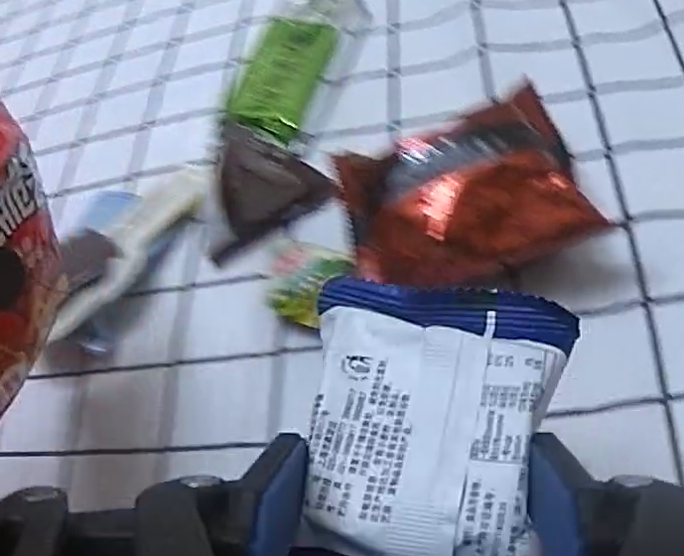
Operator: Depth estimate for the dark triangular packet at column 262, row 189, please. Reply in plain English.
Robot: 314 mm or so.
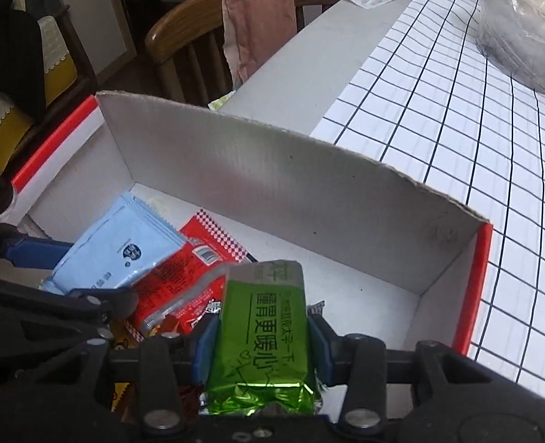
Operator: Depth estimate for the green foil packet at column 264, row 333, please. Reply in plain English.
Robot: 130 mm or so.
